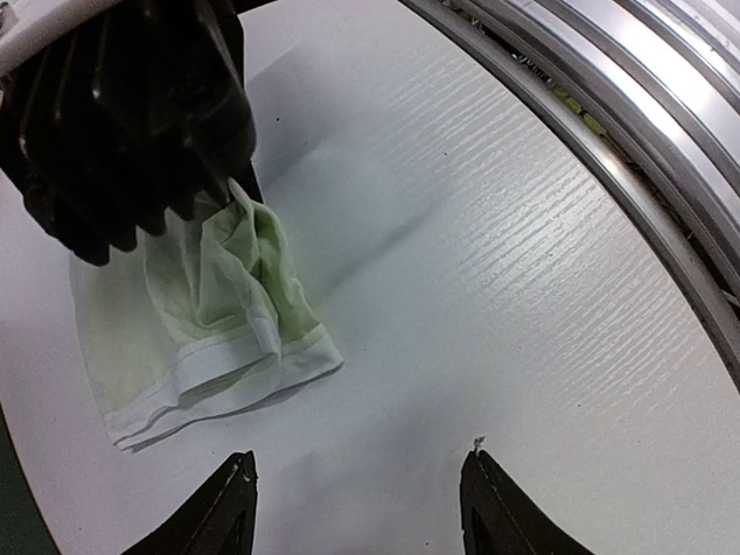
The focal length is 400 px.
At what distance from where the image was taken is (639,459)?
0.11 metres

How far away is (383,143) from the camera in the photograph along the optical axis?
0.15m

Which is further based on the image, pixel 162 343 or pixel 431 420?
pixel 162 343

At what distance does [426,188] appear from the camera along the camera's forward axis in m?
0.15

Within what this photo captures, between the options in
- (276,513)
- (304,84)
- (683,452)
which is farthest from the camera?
(304,84)

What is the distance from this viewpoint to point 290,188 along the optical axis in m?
0.16

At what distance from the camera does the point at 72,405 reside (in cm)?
19.1

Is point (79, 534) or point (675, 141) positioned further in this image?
point (79, 534)

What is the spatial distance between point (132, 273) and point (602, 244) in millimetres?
217

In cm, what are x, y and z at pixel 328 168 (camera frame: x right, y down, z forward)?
(-1.7, -4.5, 16.0)

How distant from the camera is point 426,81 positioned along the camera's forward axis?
0.502 ft

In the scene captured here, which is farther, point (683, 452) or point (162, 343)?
point (162, 343)

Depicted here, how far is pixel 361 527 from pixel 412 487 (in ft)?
0.09

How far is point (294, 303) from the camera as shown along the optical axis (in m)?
0.15

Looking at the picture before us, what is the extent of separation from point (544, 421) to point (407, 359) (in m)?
0.05

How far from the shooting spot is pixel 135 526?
16.5 cm

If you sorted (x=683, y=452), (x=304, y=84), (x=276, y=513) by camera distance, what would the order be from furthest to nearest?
(x=304, y=84), (x=276, y=513), (x=683, y=452)

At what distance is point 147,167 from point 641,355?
5.78 inches

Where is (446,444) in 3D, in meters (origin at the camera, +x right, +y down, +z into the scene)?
(0.027, 0.059, 0.130)

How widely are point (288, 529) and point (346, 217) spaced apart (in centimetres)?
13.2

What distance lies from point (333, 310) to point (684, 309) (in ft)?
0.43

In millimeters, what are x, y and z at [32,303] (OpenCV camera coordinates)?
(-251, 21, 221)

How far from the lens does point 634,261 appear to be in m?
0.12
